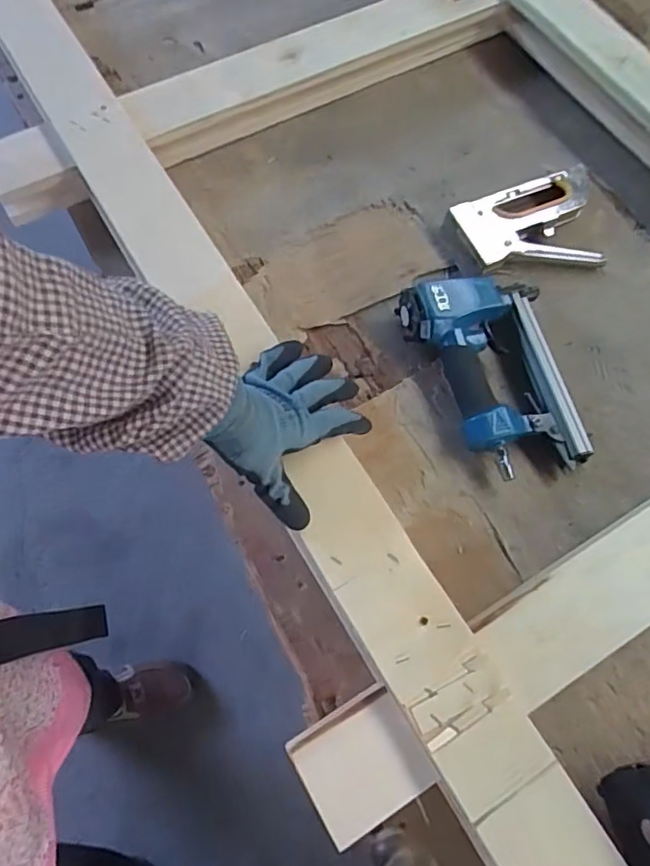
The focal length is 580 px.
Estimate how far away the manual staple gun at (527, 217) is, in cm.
62.9
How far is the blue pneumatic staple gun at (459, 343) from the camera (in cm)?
54.8
